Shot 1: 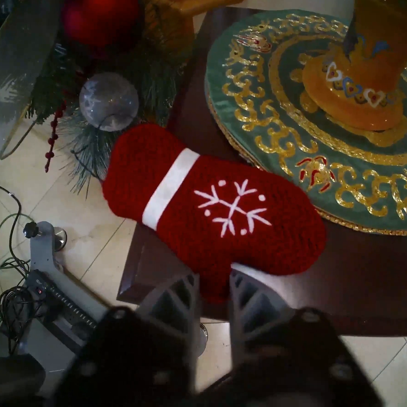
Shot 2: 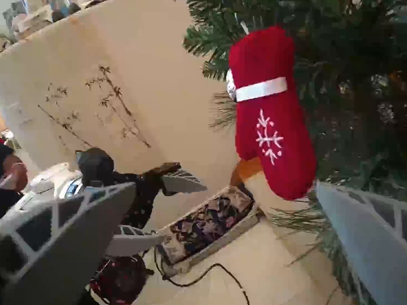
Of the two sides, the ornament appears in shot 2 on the right.
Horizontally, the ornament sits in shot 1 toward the left.
